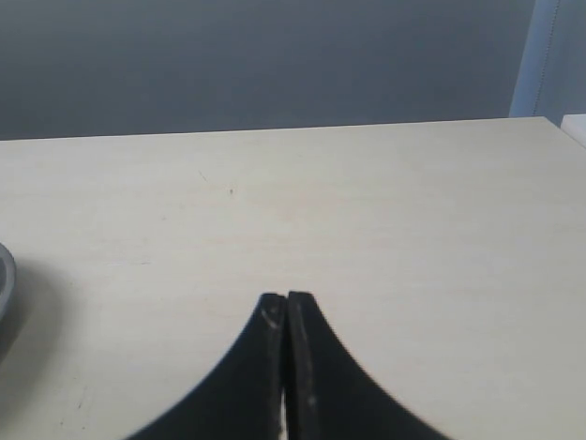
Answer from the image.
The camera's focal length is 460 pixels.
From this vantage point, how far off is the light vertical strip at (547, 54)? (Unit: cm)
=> 81.1cm.
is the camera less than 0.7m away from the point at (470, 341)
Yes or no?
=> Yes.
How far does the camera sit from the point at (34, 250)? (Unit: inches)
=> 16.7in.
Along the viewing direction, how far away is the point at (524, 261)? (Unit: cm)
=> 38.8cm.
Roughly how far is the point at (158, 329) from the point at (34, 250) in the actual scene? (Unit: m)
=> 0.169m.
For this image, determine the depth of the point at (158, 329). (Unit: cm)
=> 34.1cm.
